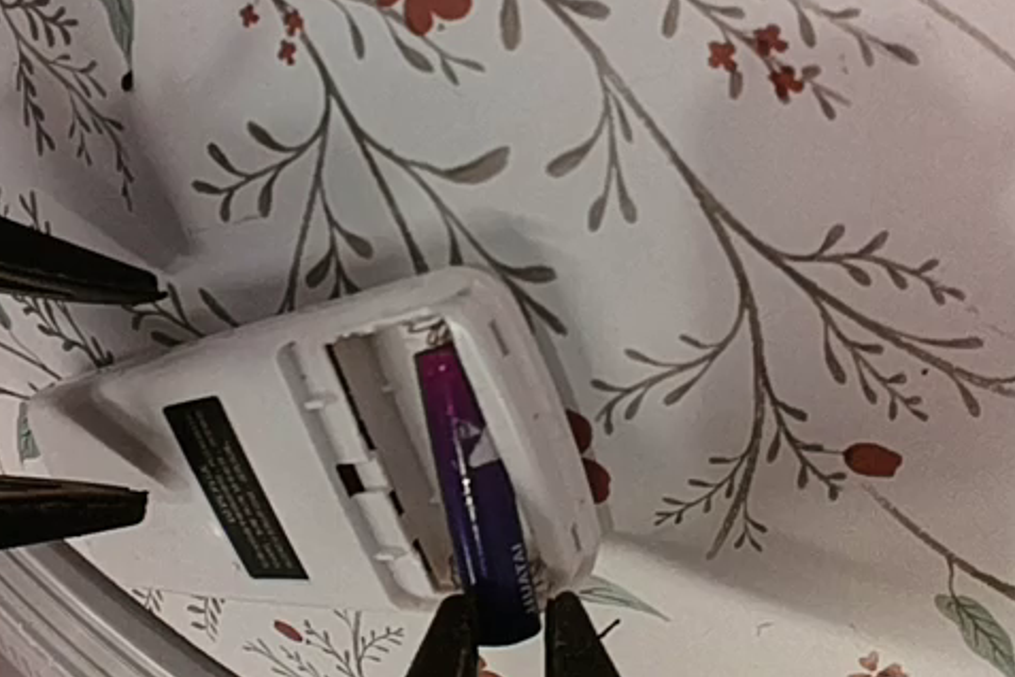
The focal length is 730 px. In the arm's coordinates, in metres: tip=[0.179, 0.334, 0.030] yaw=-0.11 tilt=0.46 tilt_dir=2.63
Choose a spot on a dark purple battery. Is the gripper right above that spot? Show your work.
Dark purple battery: pixel (475, 482)
Going straight down, the gripper lands at: (509, 621)
Gap right in the picture ≈ -0.006 m
Gap up in the picture ≈ 0.020 m
Picture right, in the arm's axes = (cos(yaw), sin(yaw)) = (cos(-0.11), sin(-0.11)) = (0.994, -0.110)
Picture up, in the arm's axes = (-sin(yaw), cos(yaw)) = (0.110, 0.994)
Move = gap right * picture right + gap up * picture up = -0.006 * (0.994, -0.110) + 0.020 * (0.110, 0.994) = (-0.004, 0.021) m
Target = tip + move = (0.179, 0.334) + (-0.004, 0.021) = (0.175, 0.355) m
Distance to move = sqrt((-0.004)^2 + 0.021^2) = 0.021 m
Lined up (within 0.02 m)? 0.021 >= 0.02, so no
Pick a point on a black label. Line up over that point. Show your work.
Black label: pixel (201, 422)
Going straight down, the gripper lands at: (509, 621)
Gap right in the picture ≈ -0.058 m
Gap up in the picture ≈ 0.018 m
Picture right, in the arm's axes = (cos(yaw), sin(yaw)) = (cos(-0.11), sin(-0.11)) = (0.994, -0.110)
Picture up, in the arm's axes = (-sin(yaw), cos(yaw)) = (0.110, 0.994)
Move = gap right * picture right + gap up * picture up = -0.058 * (0.994, -0.110) + 0.018 * (0.110, 0.994) = (-0.056, 0.024) m
Target = tip + move = (0.179, 0.334) + (-0.056, 0.024) = (0.123, 0.358) m
Distance to move = sqrt((-0.056)^2 + 0.024^2) = 0.061 m
Lined up before the move (within 0.02 m)? 0.061 >= 0.02, so no
